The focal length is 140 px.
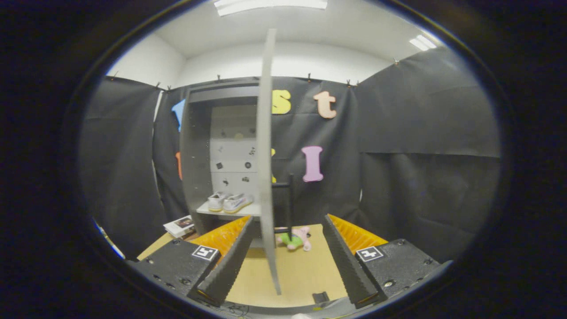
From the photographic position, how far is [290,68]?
39.60 inches

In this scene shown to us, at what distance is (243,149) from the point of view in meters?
0.724

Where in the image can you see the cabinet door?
(267,155)

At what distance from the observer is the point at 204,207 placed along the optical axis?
0.568 m

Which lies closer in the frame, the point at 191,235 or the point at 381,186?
the point at 191,235

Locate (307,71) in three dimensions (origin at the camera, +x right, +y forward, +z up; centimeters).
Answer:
(17.2, 100.9, 91.0)

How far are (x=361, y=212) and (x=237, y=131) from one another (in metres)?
1.197

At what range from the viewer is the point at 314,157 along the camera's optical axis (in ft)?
3.443

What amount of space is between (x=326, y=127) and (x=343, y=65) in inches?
32.89

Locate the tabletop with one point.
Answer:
[301, 270]

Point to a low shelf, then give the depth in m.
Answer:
[223,212], 0.542 m

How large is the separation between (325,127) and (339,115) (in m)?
0.166

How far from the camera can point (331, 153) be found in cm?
105.5

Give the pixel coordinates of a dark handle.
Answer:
[290,205]

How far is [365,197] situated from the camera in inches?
39.89

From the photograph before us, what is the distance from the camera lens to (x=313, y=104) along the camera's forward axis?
3.335 ft

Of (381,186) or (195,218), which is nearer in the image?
(195,218)

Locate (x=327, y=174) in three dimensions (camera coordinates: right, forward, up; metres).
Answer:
(0.305, 1.071, -0.118)

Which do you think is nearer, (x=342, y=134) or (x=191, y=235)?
(x=191, y=235)

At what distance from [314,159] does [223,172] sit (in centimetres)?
64.5

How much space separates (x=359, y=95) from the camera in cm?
94.5

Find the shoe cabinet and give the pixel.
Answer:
[194,150]
